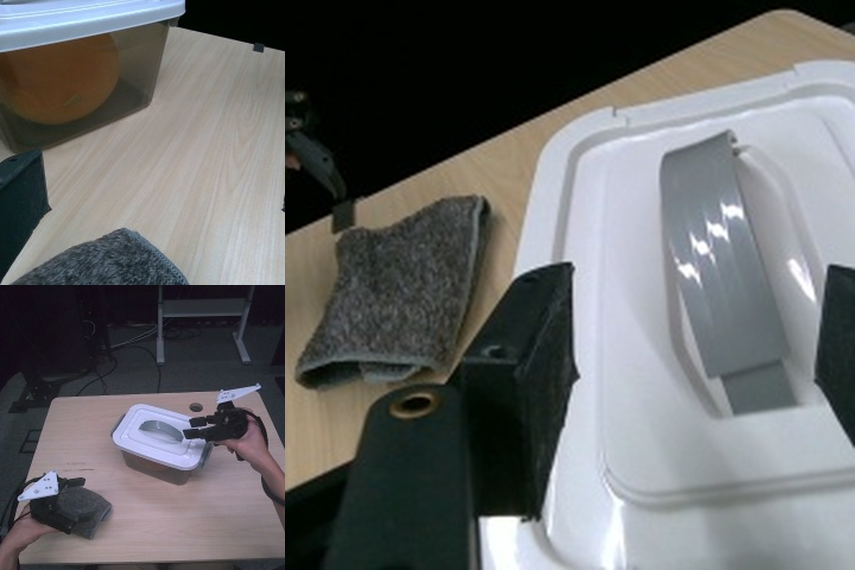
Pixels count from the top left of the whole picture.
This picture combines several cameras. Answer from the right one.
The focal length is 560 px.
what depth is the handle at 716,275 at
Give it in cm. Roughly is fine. 16 centimeters
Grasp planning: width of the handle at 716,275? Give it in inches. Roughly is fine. 1 inch
